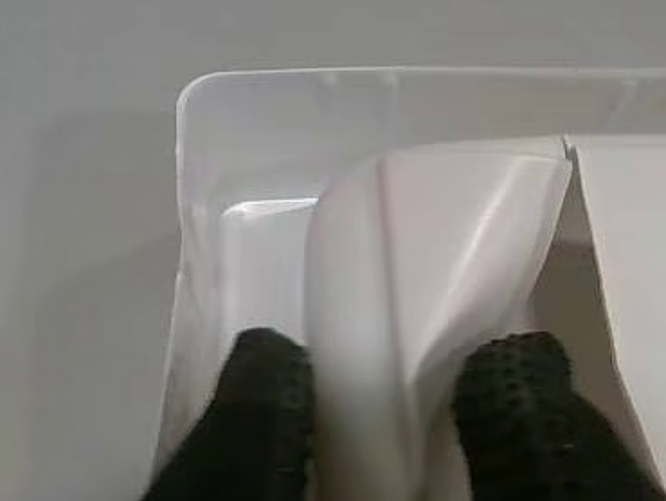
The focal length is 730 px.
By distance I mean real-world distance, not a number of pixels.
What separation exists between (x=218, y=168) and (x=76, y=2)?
0.162ft

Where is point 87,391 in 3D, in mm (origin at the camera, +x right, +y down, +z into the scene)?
(-39, 22, 113)

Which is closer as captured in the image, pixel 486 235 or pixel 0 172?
pixel 486 235

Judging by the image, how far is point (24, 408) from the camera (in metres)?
0.11

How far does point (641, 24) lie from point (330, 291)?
0.390 ft

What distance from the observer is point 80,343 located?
0.12 metres

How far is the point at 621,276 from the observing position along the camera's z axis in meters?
0.11

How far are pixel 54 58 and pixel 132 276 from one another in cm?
5.5

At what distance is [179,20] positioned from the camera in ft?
0.52

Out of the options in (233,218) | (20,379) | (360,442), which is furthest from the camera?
(233,218)

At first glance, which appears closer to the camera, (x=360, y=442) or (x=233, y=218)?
(x=360, y=442)

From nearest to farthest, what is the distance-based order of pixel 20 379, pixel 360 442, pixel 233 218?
1. pixel 360 442
2. pixel 20 379
3. pixel 233 218

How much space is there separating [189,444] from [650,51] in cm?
14.2

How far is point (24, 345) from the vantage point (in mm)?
117

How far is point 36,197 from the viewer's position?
0.13 m

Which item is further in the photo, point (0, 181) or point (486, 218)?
point (0, 181)

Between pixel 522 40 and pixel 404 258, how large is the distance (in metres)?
0.09

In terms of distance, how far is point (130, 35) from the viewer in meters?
0.15

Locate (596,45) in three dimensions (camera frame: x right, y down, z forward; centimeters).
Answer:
(5.9, -4.6, 16.7)

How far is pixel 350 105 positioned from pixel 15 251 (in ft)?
0.23

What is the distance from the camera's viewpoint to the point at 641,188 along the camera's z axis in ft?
0.40

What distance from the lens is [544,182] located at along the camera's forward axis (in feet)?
0.36

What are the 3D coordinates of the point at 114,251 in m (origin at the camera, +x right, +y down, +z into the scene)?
(-0.039, 0.000, 0.127)
